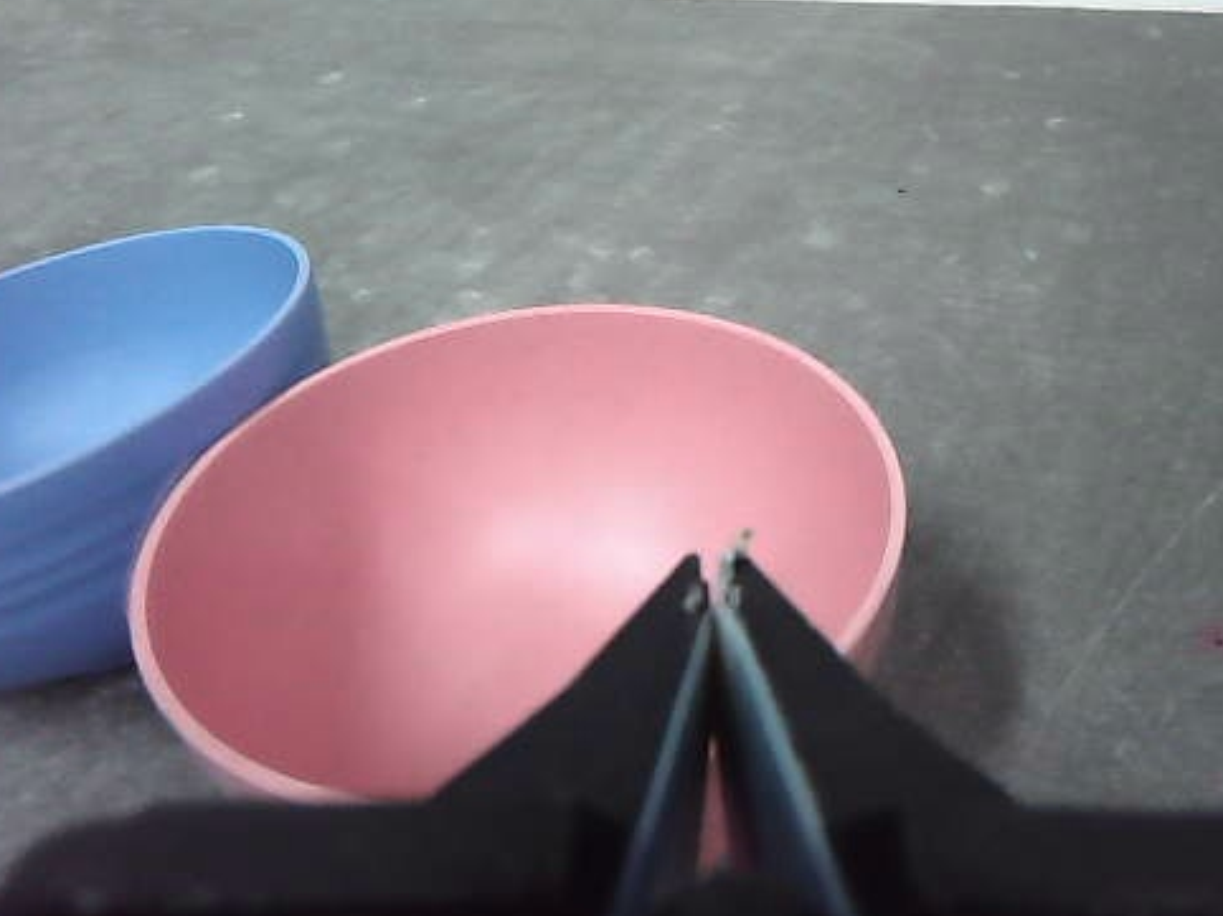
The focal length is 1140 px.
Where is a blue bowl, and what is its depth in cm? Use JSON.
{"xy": [62, 384], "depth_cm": 34.3}
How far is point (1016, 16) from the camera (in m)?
0.707
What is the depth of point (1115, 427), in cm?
35.4
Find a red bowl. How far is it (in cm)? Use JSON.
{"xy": [404, 554], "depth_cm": 28.2}
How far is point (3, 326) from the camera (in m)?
0.335
